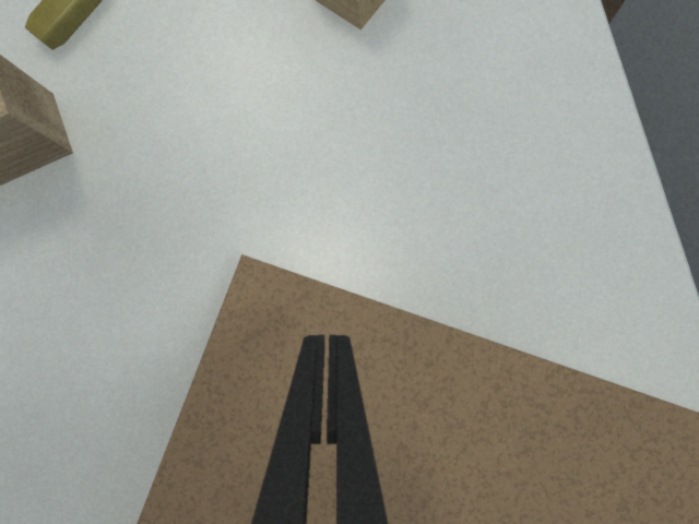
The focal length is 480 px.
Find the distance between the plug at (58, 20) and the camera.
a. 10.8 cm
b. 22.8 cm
b
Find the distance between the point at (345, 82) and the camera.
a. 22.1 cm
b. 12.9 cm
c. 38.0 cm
a
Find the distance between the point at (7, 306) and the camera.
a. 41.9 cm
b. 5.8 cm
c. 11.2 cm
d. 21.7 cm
d
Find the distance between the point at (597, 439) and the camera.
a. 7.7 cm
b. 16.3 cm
b
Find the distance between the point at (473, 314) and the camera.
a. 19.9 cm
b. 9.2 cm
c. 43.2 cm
a
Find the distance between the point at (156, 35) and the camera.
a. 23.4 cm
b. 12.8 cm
a
